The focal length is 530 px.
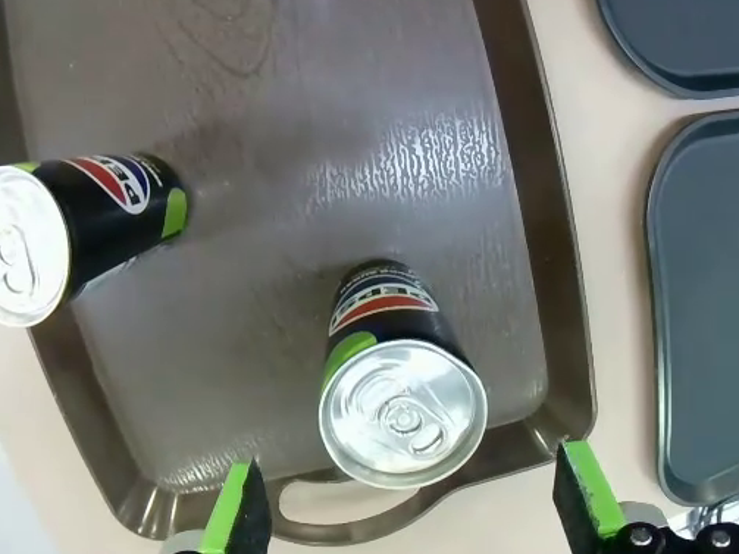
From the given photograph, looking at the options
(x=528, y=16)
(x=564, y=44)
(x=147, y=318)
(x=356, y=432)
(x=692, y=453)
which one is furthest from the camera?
(x=692, y=453)

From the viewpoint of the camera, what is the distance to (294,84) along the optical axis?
24.6 cm

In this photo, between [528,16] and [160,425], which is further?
[160,425]

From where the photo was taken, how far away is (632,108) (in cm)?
25.3

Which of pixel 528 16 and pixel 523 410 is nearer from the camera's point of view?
pixel 528 16

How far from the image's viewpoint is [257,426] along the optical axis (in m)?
0.287

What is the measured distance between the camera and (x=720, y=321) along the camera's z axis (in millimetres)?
280

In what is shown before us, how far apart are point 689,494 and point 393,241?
27.4 centimetres

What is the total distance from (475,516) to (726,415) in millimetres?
186

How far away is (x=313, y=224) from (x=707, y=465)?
31.1 centimetres

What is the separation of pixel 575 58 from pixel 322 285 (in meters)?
0.177

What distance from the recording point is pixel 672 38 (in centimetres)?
24.2

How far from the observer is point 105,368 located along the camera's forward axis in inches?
10.93

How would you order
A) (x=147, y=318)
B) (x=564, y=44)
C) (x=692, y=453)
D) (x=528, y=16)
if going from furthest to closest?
(x=692, y=453) → (x=147, y=318) → (x=564, y=44) → (x=528, y=16)

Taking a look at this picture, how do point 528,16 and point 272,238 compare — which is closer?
point 528,16

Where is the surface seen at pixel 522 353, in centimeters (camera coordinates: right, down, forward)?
(8.3, 4.1, 28.0)

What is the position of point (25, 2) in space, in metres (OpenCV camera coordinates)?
(-0.194, -0.157, 0.228)

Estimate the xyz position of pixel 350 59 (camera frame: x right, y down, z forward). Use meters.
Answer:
(-0.010, -0.105, 0.244)

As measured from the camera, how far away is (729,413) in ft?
0.973

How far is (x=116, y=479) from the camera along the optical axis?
10.98 inches

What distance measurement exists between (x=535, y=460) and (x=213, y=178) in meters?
0.228

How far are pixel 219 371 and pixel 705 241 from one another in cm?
28.7

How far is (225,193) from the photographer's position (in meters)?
0.257
